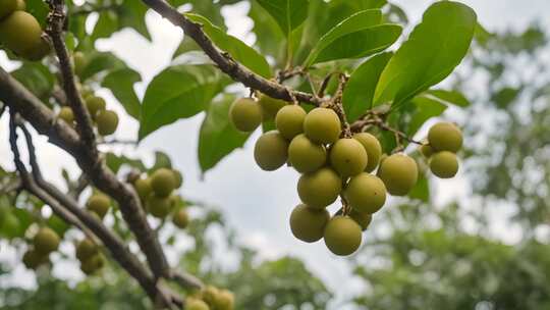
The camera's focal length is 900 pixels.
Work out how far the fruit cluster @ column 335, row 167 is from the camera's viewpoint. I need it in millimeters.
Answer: 421
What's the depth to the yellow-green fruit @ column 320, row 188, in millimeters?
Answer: 413
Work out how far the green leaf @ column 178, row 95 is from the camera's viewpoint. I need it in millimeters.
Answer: 530
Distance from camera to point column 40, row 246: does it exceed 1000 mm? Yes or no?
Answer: no
